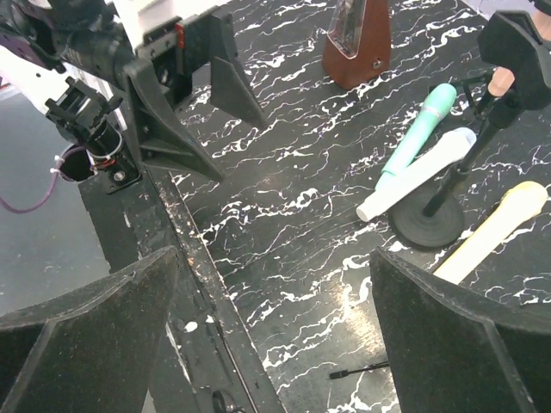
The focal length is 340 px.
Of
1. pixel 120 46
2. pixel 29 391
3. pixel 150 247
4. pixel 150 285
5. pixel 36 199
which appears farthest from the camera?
pixel 36 199

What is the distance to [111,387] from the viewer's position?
91 millimetres

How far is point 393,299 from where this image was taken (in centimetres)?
12.0

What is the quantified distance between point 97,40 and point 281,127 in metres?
0.36

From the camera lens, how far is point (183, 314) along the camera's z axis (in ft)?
1.64

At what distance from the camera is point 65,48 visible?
31.6 cm

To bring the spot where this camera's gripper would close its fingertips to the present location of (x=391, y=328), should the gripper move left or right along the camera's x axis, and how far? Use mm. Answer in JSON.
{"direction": "right", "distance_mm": 43}

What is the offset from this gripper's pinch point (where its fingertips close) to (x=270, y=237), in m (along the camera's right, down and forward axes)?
(-0.007, 0.023, 0.385)

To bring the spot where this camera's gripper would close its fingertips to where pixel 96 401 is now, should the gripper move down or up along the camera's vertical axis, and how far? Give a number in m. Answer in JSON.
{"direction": "down", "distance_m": 0.028}

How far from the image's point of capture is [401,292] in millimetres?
111

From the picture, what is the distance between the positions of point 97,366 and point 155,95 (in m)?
0.23

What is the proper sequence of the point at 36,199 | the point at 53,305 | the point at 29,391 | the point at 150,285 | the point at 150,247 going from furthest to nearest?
the point at 36,199, the point at 150,247, the point at 150,285, the point at 53,305, the point at 29,391

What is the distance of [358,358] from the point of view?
0.45 meters

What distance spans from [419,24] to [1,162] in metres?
0.89

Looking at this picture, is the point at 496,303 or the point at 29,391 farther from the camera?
the point at 496,303

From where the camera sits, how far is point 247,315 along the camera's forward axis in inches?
19.22

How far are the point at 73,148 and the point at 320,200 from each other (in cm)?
48.5

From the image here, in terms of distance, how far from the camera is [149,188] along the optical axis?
1.968 ft

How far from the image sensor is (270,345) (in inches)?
18.42

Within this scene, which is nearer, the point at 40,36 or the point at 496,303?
the point at 496,303

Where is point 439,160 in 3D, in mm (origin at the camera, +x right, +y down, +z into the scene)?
(253, -76, 519)

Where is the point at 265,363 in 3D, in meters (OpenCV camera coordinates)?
(-0.014, 0.210, 0.459)

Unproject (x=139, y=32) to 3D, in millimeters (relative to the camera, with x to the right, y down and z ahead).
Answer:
(-106, -139, 261)

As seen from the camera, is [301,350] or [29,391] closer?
[29,391]

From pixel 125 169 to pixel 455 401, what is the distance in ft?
2.06

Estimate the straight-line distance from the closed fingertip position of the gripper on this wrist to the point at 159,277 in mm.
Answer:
48

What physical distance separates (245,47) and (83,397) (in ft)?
2.45
